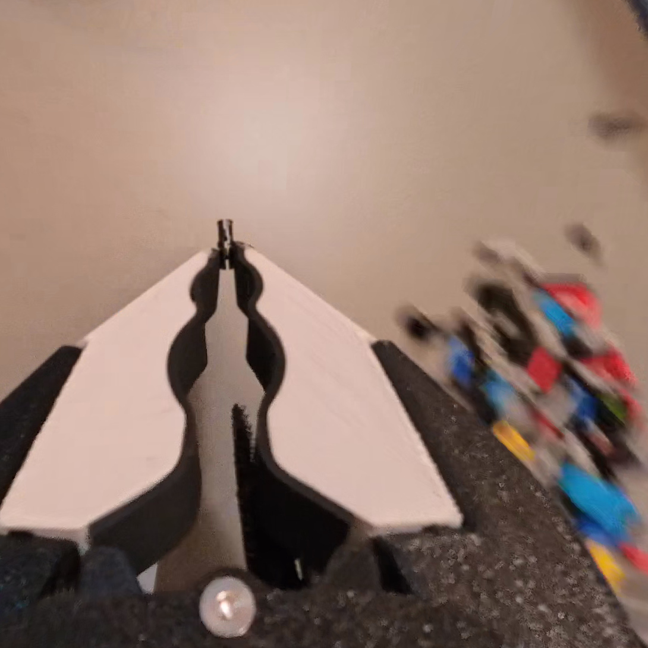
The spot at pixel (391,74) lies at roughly 0.215 metres from the camera.
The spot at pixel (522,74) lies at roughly 0.241 metres from the camera.
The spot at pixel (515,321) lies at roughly 0.224 metres from the camera.
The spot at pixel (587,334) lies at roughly 0.235 metres from the camera.
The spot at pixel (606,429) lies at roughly 0.235 metres from the camera.
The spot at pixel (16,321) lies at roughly 0.150 metres from the camera.
